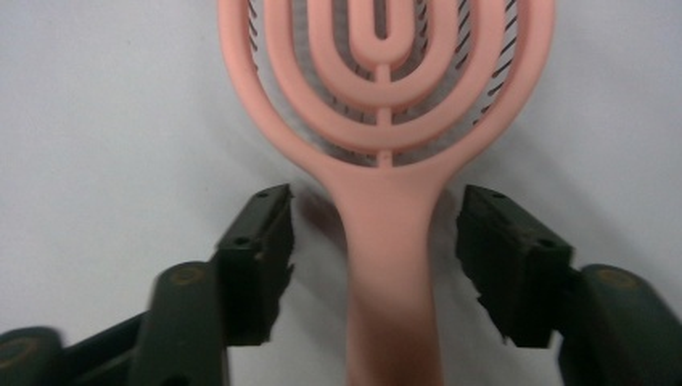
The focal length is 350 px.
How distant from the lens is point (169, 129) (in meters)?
0.111

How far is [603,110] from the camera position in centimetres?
10.9

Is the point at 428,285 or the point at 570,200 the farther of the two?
the point at 570,200

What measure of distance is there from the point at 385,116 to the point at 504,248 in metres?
0.038

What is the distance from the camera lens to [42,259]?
110 millimetres

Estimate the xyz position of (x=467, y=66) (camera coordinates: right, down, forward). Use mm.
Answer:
(29, -29, 80)

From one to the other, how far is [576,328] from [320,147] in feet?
0.255

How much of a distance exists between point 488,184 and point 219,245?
0.271 ft

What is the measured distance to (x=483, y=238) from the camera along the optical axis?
79mm

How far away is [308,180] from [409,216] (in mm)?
37

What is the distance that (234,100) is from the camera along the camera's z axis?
111 mm

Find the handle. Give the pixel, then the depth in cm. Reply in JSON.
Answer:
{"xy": [391, 258], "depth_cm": 8.5}

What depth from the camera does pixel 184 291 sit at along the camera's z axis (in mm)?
58

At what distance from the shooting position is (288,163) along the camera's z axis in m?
0.110

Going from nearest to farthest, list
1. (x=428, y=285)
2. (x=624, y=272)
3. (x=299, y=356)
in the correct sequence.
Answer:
(x=624, y=272), (x=428, y=285), (x=299, y=356)

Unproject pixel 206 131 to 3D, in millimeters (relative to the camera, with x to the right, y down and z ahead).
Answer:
(-42, -19, 111)

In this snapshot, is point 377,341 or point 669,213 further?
point 669,213

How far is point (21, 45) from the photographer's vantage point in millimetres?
112
